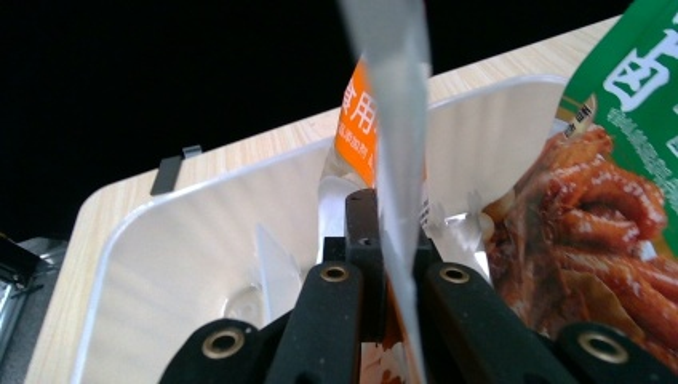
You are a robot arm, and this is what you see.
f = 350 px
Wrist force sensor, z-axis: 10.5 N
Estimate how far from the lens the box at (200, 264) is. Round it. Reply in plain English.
Around 8 in.

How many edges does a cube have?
A cube has 12 edges.

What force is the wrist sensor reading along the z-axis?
10.5 N

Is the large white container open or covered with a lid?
The white container is open at the top, with no lid on it.

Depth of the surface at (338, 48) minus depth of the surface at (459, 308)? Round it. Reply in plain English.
The surface at (338, 48) sits 26 in further back.

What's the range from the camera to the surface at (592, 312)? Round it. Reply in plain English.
Estimated at 5 in.

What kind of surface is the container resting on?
It is resting on a pale surface with a light wood-grain look.

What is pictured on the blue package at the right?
The package at the right is green rather than blue, and it shows reddish-brown, glossy food.

